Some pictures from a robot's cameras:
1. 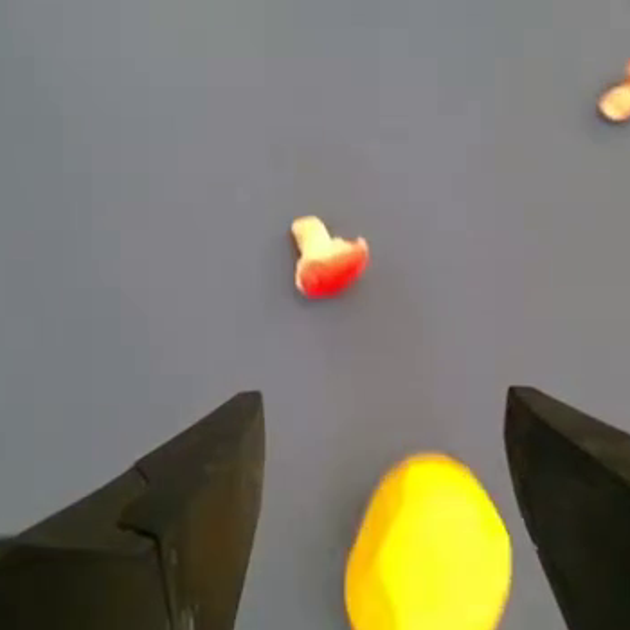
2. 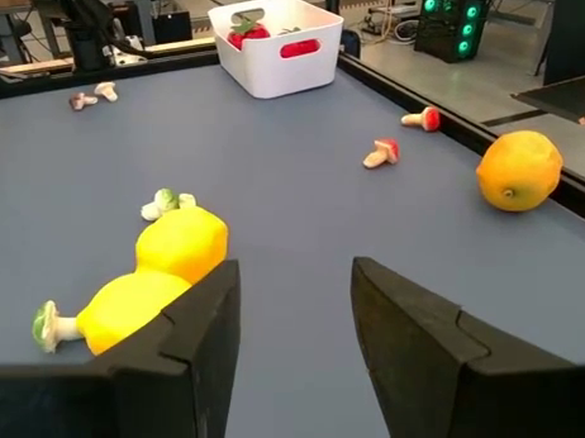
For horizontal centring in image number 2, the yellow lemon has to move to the left.
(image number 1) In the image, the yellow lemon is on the right.
